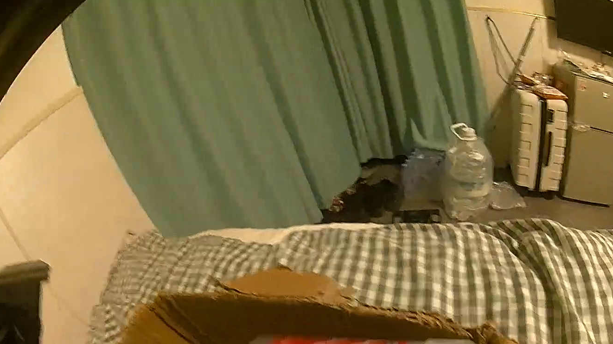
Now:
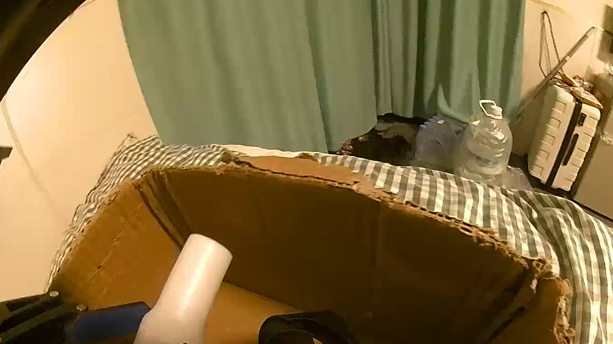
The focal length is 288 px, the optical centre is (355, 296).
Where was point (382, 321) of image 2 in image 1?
out of view
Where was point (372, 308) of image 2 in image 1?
out of view
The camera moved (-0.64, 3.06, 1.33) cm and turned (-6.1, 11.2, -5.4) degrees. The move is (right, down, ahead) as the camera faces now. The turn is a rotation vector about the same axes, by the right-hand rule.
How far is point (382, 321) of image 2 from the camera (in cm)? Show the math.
In image 1: out of view, so can't triangulate
Estimated depth ≈ 19.7 cm
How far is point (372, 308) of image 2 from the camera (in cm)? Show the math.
In image 1: out of view, so can't triangulate
Estimated depth ≈ 18.9 cm
